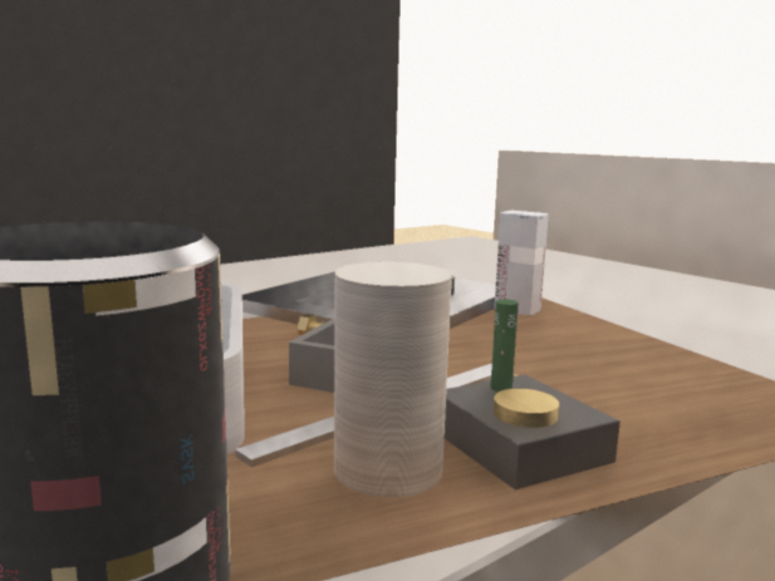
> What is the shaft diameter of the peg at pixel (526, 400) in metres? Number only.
0.03
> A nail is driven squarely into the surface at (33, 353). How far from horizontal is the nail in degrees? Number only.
0
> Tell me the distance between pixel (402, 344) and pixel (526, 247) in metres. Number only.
0.30
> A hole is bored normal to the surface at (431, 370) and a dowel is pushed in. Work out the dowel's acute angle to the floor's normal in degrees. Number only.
90
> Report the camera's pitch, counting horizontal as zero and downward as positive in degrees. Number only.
13
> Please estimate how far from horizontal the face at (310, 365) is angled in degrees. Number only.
90
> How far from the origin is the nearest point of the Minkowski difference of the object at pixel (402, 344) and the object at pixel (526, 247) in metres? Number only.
0.25
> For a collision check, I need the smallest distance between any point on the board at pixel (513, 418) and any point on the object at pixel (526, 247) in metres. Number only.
0.19
